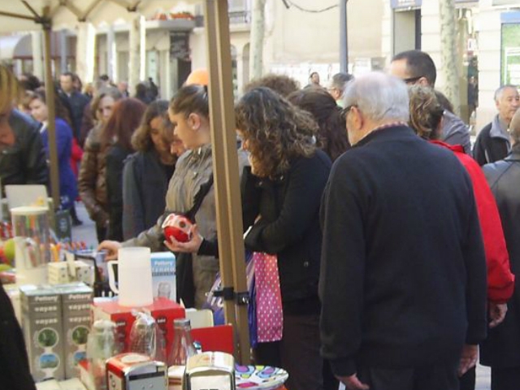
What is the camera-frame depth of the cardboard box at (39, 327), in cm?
552.2
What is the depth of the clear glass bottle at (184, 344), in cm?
536.8
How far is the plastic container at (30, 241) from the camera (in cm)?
701.7
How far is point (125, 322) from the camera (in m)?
5.456
